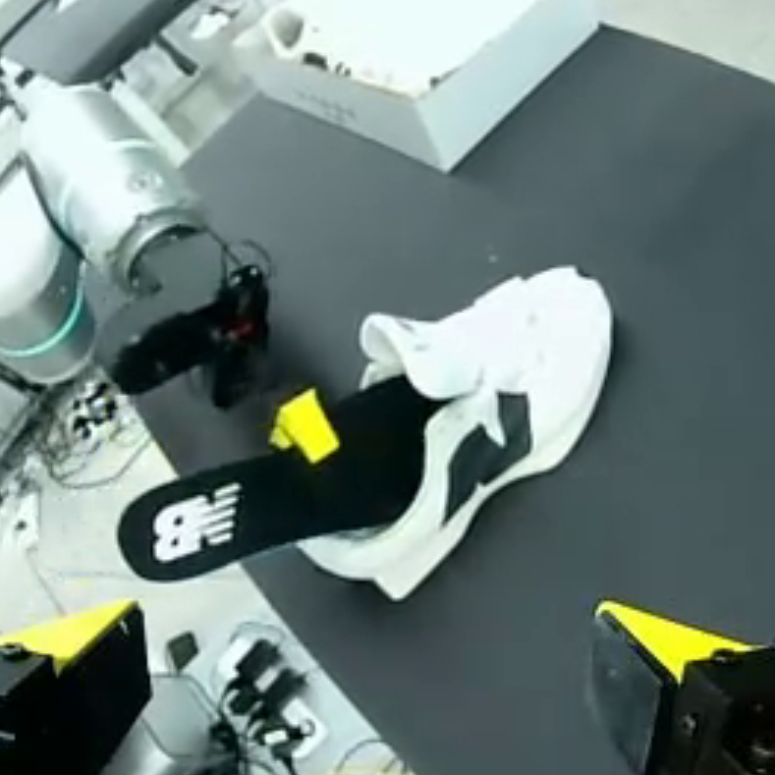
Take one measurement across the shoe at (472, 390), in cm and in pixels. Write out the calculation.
Physical span ≈ 22.7 cm
Opposite edges: (415, 586), (503, 284)
Apparent span = √((503 − 415)² + (586 − 284)²) = 315 px
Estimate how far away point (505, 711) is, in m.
0.39
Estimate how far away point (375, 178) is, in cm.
65.1
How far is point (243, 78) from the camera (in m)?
2.53
